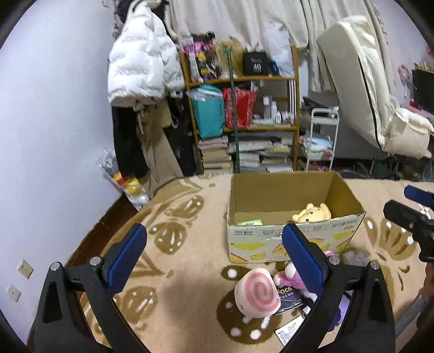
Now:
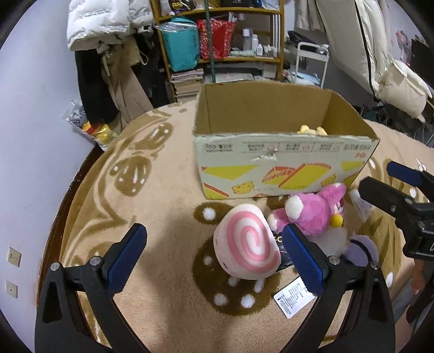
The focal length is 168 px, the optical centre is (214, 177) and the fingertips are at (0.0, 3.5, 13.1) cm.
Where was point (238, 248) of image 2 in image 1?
[251, 296]
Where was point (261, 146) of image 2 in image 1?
[271, 232]
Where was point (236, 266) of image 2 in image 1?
[250, 307]
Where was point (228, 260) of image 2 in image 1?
[244, 303]
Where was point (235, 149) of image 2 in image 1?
[254, 234]
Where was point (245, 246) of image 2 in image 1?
[256, 295]
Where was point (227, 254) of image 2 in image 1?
[244, 300]
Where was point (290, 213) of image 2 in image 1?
[288, 274]
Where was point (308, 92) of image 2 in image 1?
[314, 176]
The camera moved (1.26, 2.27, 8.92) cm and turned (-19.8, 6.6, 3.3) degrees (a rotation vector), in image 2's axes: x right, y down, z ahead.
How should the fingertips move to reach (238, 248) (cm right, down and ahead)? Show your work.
Match in image 1: (251, 296)
Lens distortion: too large to triangulate
Depth by eye ≈ 14.3 cm
Right of the camera ≈ 2.2 cm
Down from the camera ≈ 6.5 cm
From the fingertips = (right, down, depth) - fingertips = (2.2, 6.5, 14.3) - (0.0, 3.5, 13.1) = (2.2, 3.0, 1.2) cm
Between the fingers? no
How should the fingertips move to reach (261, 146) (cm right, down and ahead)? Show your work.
Match in image 1: (271, 232)
Lens distortion: too large to triangulate
Depth by eye ≈ 15.2 cm
Right of the camera ≈ 4.5 cm
Down from the camera ≈ -2.9 cm
From the fingertips = (right, down, depth) - fingertips = (4.5, -2.9, 15.2) - (0.0, 3.5, 13.1) = (4.5, -6.4, 2.1) cm
Between the fingers? no
